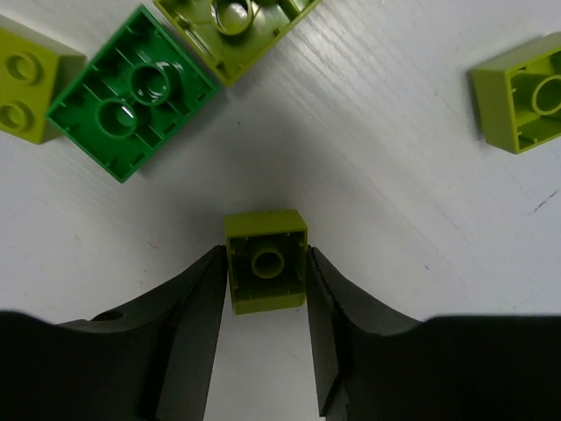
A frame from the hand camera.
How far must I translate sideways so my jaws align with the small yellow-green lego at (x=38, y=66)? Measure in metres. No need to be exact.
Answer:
left 0.07 m
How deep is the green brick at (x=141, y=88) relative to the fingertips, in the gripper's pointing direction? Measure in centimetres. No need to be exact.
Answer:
around 2 cm
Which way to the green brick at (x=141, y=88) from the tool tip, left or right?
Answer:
left
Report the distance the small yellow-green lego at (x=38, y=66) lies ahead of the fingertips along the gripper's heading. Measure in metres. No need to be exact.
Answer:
around 0.02 m
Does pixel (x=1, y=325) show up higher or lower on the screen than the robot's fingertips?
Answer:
lower
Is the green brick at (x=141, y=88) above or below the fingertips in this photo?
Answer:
above
